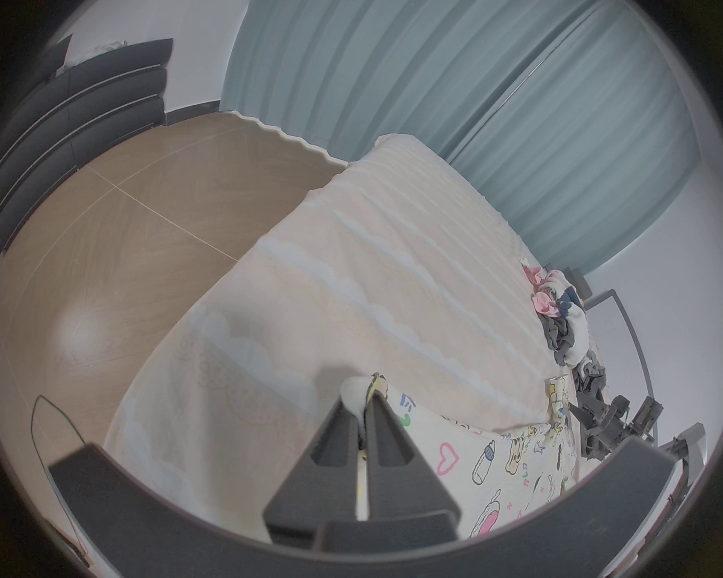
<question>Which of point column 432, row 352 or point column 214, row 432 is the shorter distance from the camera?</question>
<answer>point column 214, row 432</answer>
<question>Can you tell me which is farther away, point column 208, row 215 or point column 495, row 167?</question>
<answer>point column 495, row 167</answer>
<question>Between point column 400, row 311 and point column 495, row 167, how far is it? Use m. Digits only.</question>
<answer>1.35</answer>
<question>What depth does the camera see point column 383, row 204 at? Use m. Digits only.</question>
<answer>0.25</answer>
